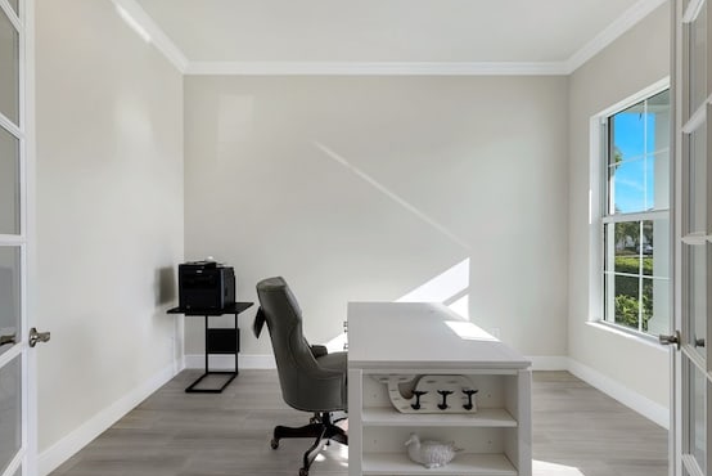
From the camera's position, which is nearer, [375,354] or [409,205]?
[375,354]

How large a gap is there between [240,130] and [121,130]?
1.33 m

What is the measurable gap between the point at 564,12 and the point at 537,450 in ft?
10.2

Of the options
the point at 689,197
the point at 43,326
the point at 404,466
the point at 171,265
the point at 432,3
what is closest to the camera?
the point at 689,197

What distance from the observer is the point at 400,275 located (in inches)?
170

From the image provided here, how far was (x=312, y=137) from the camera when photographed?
4.35 m

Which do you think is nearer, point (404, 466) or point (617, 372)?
point (404, 466)

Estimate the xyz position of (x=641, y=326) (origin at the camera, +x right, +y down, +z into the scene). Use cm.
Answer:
(221, 68, 346)

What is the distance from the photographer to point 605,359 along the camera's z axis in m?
3.70

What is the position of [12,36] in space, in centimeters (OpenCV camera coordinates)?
(-98, -57, 127)

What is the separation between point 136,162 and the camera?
338 cm

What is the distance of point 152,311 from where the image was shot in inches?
143

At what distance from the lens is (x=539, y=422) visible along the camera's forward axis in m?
3.06

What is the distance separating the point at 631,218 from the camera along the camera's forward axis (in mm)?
3583

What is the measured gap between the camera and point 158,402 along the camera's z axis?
339 centimetres

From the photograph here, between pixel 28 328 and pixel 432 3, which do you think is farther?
pixel 432 3

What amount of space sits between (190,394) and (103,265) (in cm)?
133

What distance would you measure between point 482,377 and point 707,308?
72 cm

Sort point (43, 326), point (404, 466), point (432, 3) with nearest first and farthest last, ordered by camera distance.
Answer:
point (404, 466)
point (43, 326)
point (432, 3)

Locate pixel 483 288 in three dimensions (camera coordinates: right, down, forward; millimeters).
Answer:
(1243, 497, 4329)

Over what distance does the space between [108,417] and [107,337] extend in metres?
0.53

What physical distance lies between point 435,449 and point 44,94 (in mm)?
2564

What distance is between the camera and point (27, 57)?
135 centimetres
